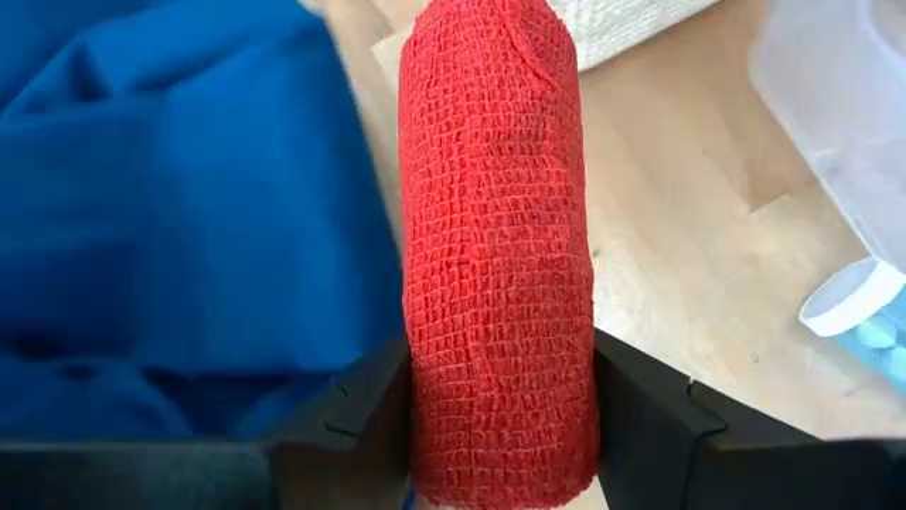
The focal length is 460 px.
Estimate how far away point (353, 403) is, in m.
0.067
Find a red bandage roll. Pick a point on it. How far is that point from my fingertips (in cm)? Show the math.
Where the fingertips would meet: at (499, 339), depth ≈ 11.0 cm
Red bandage roll: at (496, 241), depth ≈ 8.0 cm
Forward = object depth − fingertip depth = 8.0 − 11.0 = -3.0 cm
Right of the fingertips ≈ -0.3 cm
Down from the fingertips ≈ -2.2 cm
Total distance = √(forward² + right² + down²) = √((-3.0)² + (-0.3)² + (-2.2)²) = 3.7 cm
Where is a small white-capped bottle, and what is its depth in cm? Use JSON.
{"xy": [850, 301], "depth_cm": 12.4}
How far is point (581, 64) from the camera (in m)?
0.172
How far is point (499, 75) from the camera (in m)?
0.086
